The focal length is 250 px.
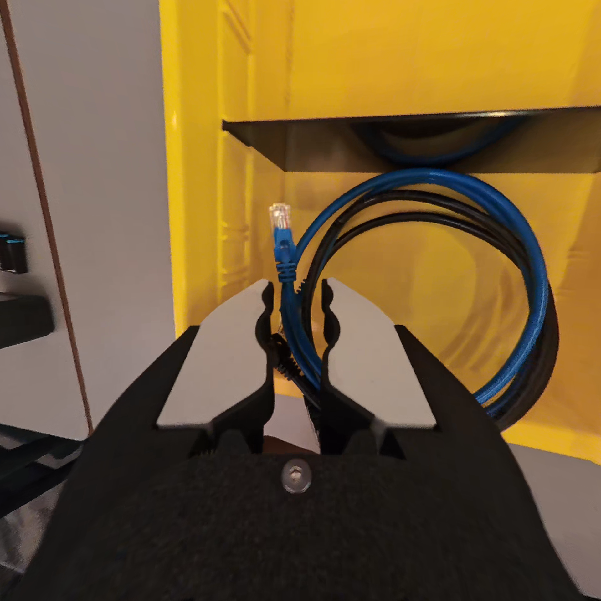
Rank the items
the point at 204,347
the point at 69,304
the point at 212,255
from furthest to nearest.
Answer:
the point at 69,304
the point at 212,255
the point at 204,347

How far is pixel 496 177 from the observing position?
0.156 m

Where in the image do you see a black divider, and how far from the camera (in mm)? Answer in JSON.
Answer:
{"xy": [325, 146], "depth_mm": 136}

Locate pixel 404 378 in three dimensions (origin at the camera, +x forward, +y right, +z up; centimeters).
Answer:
(7.3, 3.0, -2.3)

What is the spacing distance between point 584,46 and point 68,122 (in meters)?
0.365

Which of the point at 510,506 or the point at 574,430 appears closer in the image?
the point at 510,506

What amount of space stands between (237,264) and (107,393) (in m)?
0.255

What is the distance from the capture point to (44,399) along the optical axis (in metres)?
0.322

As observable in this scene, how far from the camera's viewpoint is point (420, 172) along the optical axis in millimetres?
139

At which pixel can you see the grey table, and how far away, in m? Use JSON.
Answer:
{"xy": [97, 162], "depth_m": 0.222}

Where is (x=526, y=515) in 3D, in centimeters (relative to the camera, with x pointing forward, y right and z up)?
(4.7, 4.2, -4.0)

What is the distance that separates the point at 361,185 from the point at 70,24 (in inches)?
10.82

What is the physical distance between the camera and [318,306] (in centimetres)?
19.8

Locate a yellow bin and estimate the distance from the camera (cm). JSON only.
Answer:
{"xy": [423, 65], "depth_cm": 15.2}

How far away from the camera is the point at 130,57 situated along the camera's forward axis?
0.196m

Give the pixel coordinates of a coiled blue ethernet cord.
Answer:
(533, 260)

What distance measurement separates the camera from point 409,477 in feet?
0.159

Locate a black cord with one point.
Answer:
[455, 221]

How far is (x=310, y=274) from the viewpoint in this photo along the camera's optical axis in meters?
0.157

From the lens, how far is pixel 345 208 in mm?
172

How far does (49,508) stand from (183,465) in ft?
7.536

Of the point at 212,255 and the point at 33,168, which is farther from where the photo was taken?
the point at 33,168
